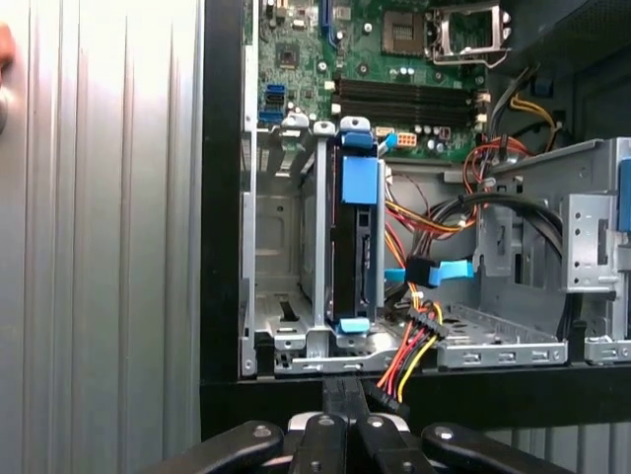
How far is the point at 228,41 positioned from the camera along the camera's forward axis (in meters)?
0.193

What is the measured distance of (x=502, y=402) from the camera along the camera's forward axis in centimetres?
21.8

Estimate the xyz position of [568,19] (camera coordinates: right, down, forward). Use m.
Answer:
(0.194, -0.171, 0.297)

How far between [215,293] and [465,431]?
0.129 meters

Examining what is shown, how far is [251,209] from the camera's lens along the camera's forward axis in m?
0.203

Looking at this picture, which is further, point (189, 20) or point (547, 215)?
point (189, 20)

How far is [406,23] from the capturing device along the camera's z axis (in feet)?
1.207

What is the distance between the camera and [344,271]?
8.87 inches

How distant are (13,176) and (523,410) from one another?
42.8 centimetres

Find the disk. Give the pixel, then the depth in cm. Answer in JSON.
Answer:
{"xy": [353, 257], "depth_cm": 22.6}

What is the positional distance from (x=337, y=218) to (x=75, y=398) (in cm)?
30.4

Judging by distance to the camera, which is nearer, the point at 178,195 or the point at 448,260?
the point at 178,195

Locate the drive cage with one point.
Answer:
[285, 296]

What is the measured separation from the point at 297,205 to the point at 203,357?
0.202 metres

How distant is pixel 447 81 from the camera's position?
0.376 m

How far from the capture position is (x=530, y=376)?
221 mm

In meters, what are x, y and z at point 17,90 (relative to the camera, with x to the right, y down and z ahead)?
(-0.259, -0.132, 0.335)

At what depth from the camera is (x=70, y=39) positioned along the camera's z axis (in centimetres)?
34.0

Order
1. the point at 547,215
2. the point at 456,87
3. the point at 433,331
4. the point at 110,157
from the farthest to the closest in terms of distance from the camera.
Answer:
the point at 456,87
the point at 110,157
the point at 547,215
the point at 433,331
